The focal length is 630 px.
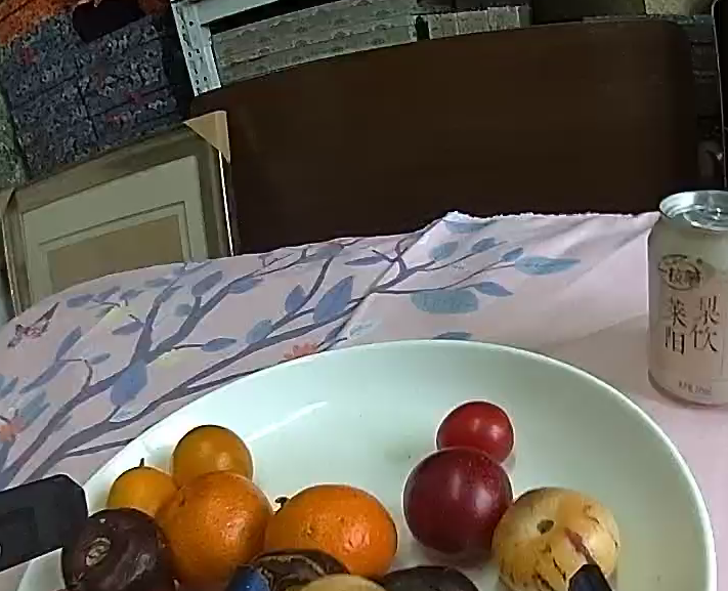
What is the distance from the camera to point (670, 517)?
0.581ft

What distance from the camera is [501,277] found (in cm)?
41.9

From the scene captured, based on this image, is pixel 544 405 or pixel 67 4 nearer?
pixel 544 405

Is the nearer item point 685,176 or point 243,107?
point 685,176

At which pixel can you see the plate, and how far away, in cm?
(664, 500), 18.5 cm

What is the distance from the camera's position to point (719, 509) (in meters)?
0.204

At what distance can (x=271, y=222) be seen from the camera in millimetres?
1187

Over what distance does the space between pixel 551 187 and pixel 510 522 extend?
907 mm

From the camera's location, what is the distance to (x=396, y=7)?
3.437 ft

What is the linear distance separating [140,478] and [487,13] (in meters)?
0.995

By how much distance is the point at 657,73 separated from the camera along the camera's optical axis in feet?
2.911

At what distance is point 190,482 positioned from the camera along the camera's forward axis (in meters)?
0.224

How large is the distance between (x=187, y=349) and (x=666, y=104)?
831 mm

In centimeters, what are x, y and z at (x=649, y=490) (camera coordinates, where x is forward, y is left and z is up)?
(19.3, -9.8, -6.4)

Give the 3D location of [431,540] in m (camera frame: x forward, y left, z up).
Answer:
(0.201, -0.022, -0.082)

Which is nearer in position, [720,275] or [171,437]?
[720,275]

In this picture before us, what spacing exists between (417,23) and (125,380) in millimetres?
875

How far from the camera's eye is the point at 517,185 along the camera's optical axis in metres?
1.033
